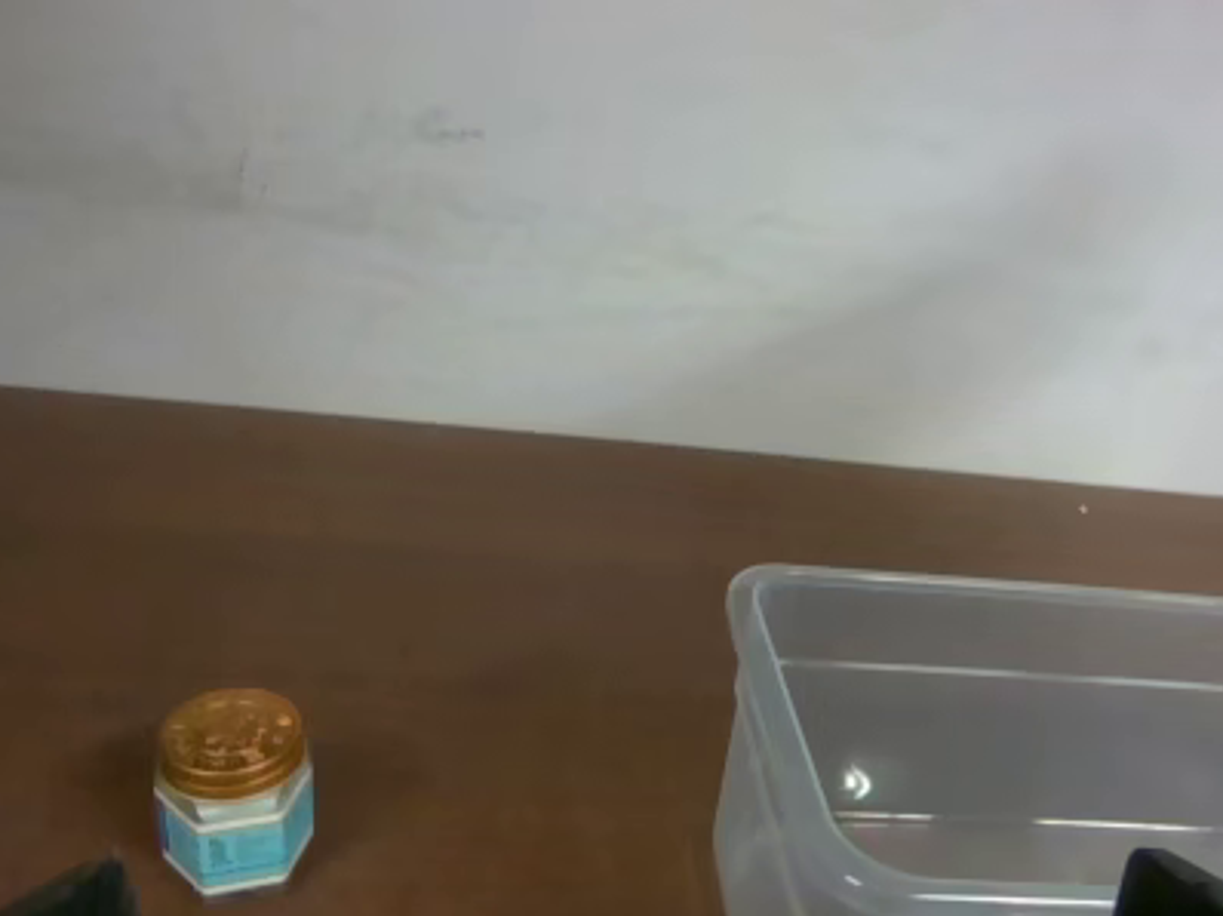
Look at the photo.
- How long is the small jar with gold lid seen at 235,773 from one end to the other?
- ~6cm
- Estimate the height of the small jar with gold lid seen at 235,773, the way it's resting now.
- ~5cm
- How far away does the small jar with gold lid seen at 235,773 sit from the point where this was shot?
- ~27cm
